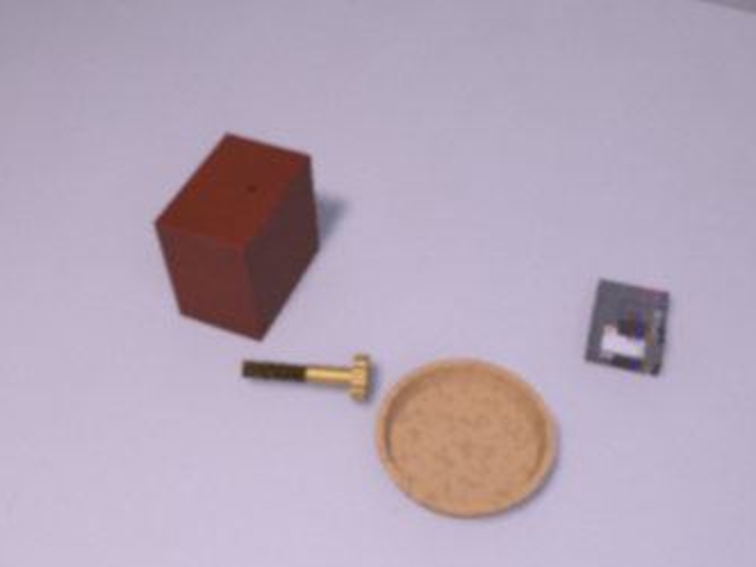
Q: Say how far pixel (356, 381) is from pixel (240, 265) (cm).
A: Approx. 8.1 cm.
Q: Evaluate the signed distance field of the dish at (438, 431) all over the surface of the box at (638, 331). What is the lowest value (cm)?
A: Approx. 4.0 cm.
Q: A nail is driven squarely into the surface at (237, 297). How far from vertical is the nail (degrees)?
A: Approx. 90°.
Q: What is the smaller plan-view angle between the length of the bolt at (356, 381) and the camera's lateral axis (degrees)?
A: Approx. 6°.
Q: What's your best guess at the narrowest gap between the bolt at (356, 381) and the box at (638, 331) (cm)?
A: Approx. 11.1 cm.
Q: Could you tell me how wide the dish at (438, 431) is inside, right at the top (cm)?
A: Approx. 7.7 cm.
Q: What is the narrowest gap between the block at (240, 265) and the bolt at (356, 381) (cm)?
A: Approx. 2.1 cm.
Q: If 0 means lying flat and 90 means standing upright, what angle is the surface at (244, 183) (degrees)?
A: Approx. 1°.
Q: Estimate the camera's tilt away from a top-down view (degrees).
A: Approx. 41°.
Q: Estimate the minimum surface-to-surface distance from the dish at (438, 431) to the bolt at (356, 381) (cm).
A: Approx. 0.9 cm.
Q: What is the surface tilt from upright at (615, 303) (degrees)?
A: Approx. 90°.
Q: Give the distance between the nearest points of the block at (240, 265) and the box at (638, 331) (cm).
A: Approx. 15.9 cm.
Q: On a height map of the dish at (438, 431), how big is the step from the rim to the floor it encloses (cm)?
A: Approx. 1.1 cm.
